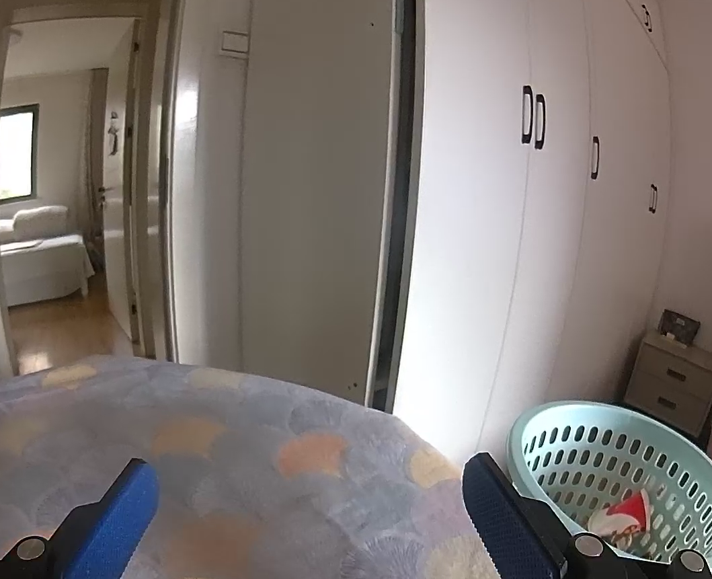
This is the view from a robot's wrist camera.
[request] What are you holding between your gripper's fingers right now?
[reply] Nothing
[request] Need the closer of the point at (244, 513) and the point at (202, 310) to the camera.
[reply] the point at (244, 513)
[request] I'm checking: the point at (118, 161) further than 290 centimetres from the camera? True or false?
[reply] false
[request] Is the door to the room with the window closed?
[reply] No, it's open
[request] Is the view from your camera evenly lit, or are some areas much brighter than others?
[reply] Uneven; the window is very bright
